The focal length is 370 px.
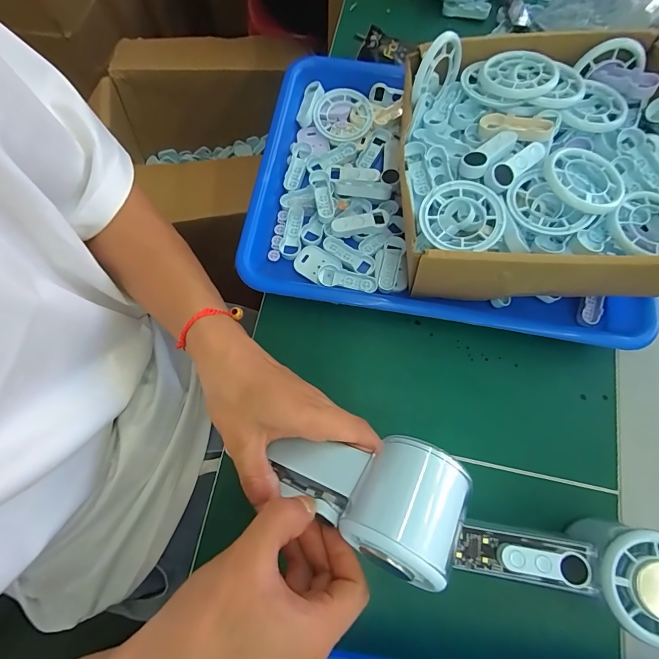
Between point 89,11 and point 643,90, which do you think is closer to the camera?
point 643,90

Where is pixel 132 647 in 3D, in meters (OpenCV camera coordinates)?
(-0.087, 0.140, 0.157)

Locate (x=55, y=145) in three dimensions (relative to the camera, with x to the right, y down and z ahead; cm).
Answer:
(-17.5, -11.8, 23.3)

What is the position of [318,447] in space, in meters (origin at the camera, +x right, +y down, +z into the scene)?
(-0.007, 0.075, 0.231)

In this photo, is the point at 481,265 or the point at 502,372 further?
the point at 502,372

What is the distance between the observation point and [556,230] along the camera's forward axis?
0.251 meters

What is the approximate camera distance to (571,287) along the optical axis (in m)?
0.261

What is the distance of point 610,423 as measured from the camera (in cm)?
29.0

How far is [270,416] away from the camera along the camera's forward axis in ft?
0.715

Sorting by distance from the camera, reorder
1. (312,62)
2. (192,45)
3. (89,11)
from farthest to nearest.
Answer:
(89,11), (192,45), (312,62)

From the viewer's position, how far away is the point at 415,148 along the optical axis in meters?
0.289

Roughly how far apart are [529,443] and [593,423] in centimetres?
5.4

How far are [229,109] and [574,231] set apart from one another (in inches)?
28.69

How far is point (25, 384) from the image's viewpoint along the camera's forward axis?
8.13 inches

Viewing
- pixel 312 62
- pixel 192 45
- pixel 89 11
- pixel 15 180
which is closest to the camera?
pixel 15 180

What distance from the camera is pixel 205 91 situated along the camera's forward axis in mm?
710

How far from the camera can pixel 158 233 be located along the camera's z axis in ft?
0.914

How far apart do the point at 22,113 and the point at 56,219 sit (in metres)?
0.059

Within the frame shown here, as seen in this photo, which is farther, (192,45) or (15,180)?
(192,45)

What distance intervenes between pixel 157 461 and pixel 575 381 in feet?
1.163

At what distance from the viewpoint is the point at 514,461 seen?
0.922 ft

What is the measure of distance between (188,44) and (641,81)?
0.764 metres

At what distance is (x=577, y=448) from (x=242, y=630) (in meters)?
0.265
